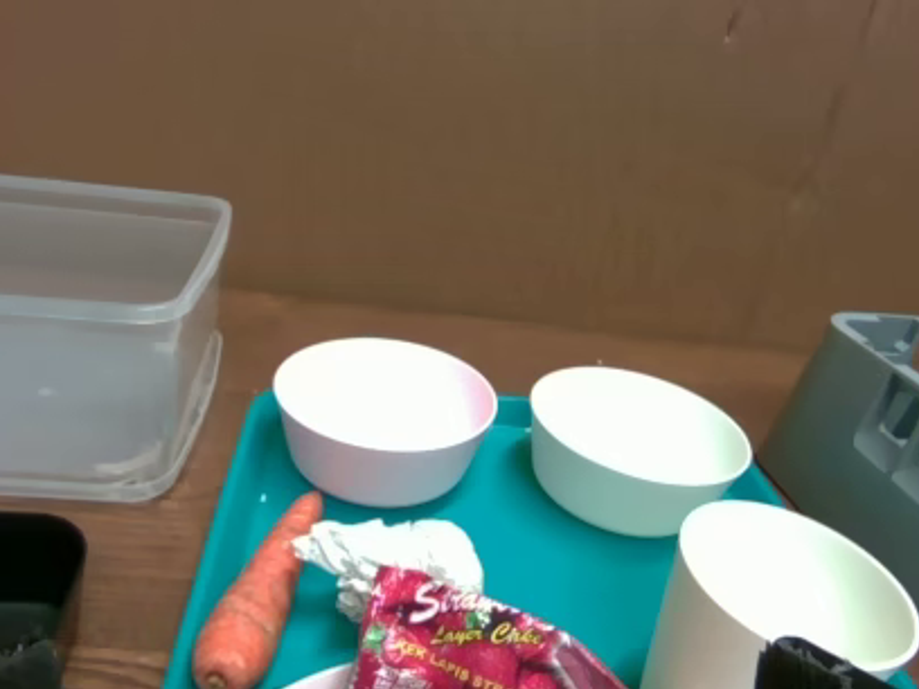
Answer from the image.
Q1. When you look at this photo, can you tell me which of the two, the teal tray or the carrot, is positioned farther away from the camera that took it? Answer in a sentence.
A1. Checking the teal tray against the carrot, the farther from the camera turns out to be the teal tray.

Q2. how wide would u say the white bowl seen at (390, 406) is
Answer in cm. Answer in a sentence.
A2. The white bowl seen at (390, 406) measures 11.1 centimeters across.

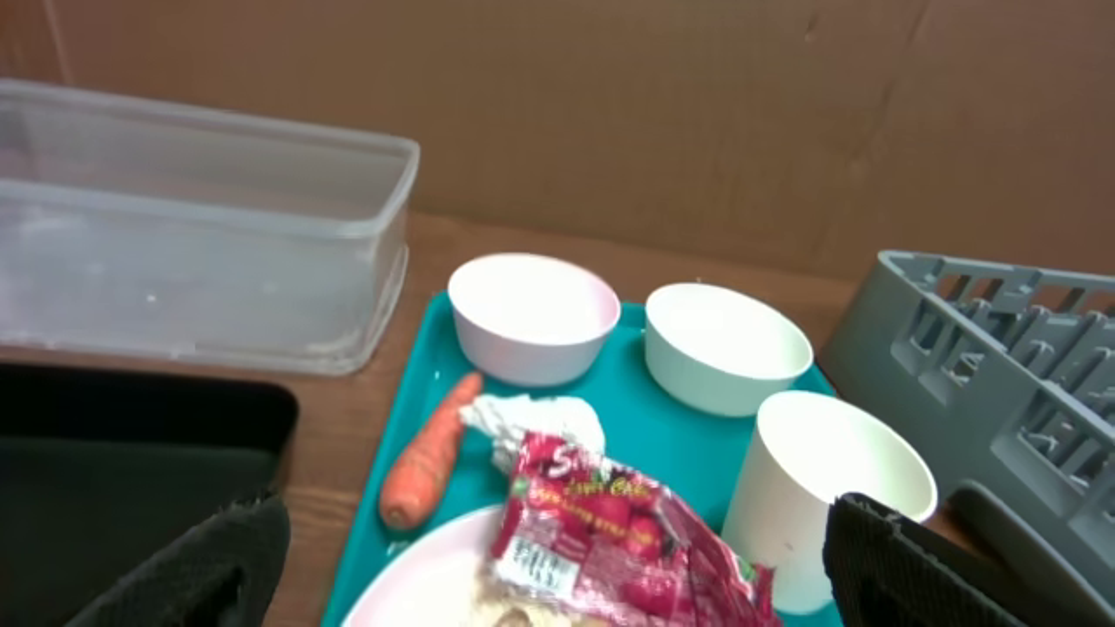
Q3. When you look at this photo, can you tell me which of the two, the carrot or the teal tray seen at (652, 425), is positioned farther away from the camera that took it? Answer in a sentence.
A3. Checking the carrot against the teal tray seen at (652, 425), the farther from the camera turns out to be the teal tray.

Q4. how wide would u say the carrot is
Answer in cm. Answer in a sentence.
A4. The carrot measures 2.4 centimeters across.

